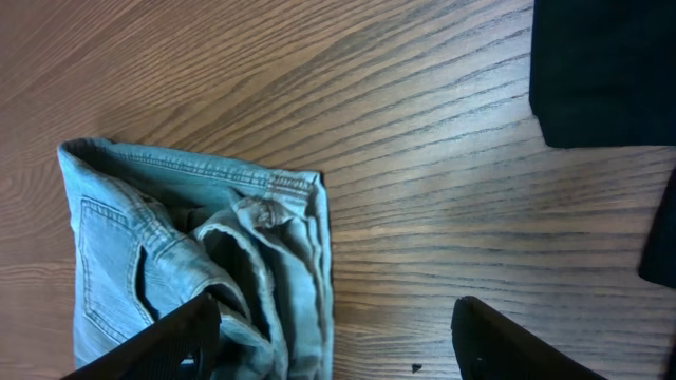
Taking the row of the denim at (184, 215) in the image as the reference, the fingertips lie below it.
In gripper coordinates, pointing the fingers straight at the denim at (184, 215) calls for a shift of 11.9 centimeters left and 6.0 centimeters down.
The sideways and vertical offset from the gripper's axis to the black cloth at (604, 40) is 11.7 centimeters right and 6.8 centimeters up.
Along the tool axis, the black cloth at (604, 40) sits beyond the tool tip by 9.0 centimeters.
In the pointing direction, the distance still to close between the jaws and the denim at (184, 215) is 16.2 centimeters.
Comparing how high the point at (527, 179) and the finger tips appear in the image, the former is higher.
